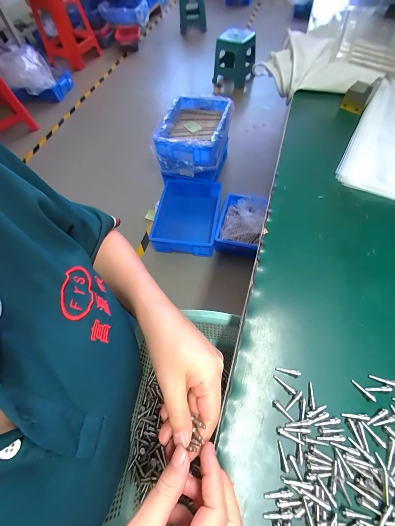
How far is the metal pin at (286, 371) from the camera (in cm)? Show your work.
Edges: (275, 369), (301, 374)
True size ≈ 2.9 cm
Apparent size = sqrt((301 - 275)^2 + (374 - 369)^2) = 26 px
Focal length ≈ 250 px
Depth = focal length * true size / apparent size = 250 * 2.9 / 26 = 27.9 cm
